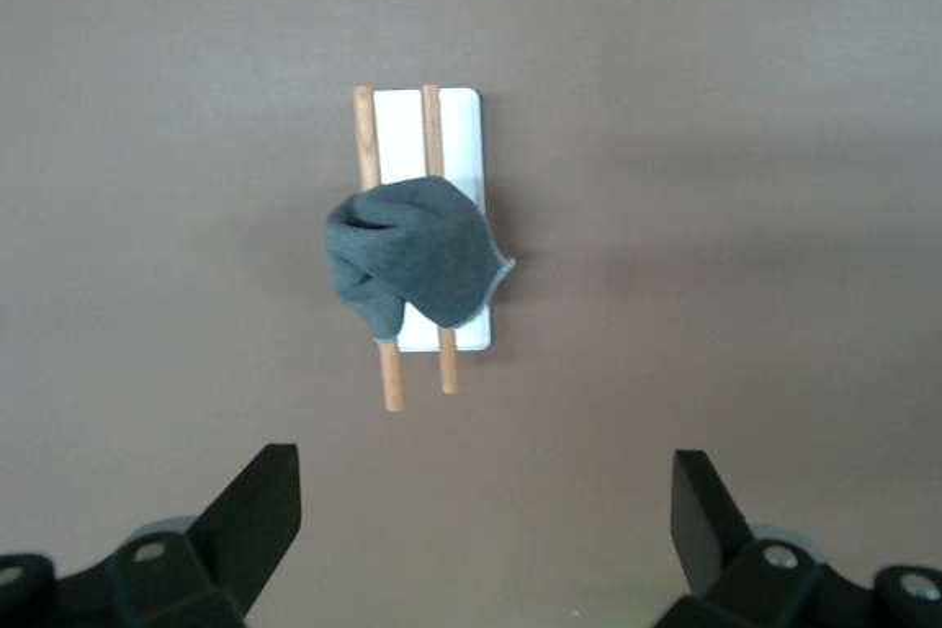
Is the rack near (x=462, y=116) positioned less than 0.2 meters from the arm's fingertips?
no
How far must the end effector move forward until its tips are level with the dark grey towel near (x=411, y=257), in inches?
Approximately 10.1 inches.
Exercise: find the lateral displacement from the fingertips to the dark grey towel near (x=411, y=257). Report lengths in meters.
Maybe 0.067 meters to the left.
